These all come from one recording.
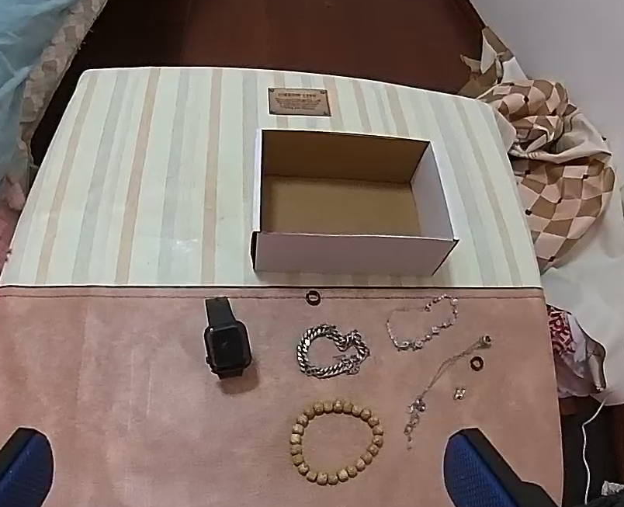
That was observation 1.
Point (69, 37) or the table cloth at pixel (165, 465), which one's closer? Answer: The table cloth at pixel (165, 465)
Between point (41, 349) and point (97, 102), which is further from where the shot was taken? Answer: Point (97, 102)
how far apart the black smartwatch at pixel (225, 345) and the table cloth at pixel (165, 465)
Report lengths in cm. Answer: About 11.4 cm
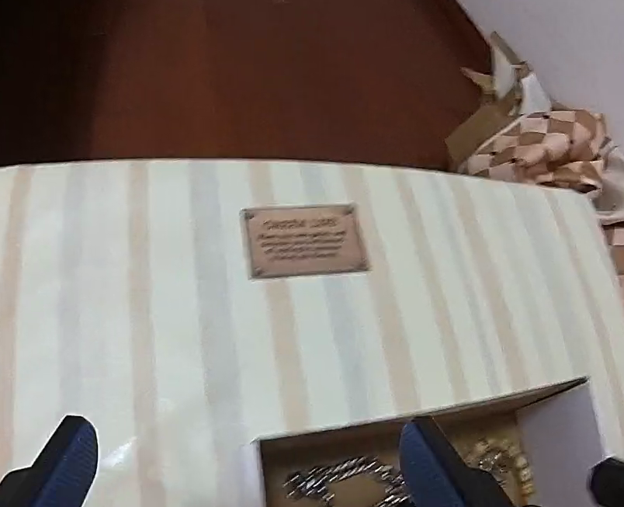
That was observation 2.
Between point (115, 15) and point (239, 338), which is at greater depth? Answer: Point (115, 15)
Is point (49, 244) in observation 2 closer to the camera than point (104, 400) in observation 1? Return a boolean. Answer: True
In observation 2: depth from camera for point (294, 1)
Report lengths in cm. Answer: About 122.0 cm
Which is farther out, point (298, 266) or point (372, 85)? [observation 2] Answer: Point (372, 85)
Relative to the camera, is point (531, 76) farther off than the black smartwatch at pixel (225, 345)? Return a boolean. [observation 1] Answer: True
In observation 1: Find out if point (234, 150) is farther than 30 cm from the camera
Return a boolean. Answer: True
